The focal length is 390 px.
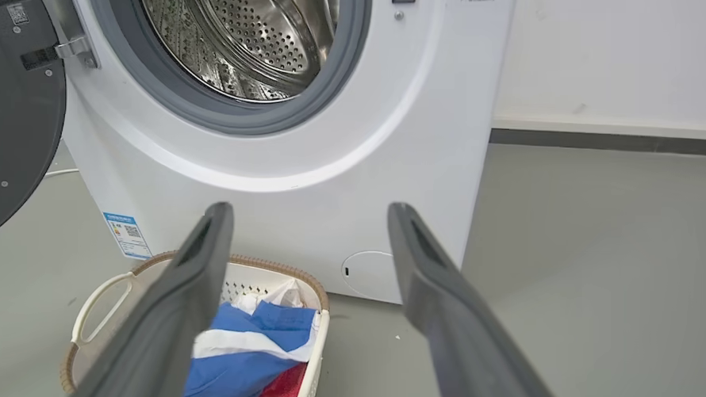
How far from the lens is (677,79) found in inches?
36.32

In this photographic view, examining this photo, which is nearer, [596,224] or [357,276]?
[357,276]

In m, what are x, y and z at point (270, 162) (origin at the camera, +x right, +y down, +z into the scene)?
(-0.114, -0.050, 0.526)

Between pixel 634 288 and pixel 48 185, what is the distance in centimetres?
135.0

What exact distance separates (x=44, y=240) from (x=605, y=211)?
122.1 centimetres

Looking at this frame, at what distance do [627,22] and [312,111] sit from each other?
2.596 ft

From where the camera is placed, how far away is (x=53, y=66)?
1.437ft

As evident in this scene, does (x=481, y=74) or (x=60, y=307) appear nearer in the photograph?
(x=481, y=74)

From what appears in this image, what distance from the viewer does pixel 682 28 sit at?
2.831 ft

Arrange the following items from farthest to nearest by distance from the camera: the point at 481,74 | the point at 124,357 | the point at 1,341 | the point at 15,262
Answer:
the point at 15,262 → the point at 1,341 → the point at 481,74 → the point at 124,357

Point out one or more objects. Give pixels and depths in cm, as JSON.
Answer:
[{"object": "white wall", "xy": [631, 15], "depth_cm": 86.6}, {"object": "metal hinge", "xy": [64, 6], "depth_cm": 43.3}]

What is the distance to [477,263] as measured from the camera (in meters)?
0.755

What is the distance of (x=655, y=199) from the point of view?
888 mm

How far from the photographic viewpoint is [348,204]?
525 millimetres

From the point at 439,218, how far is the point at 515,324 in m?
0.263

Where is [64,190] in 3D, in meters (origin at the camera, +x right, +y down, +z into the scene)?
(-0.779, -0.021, 0.963)

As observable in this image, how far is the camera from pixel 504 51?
1.244ft

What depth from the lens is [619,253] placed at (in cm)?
76.7
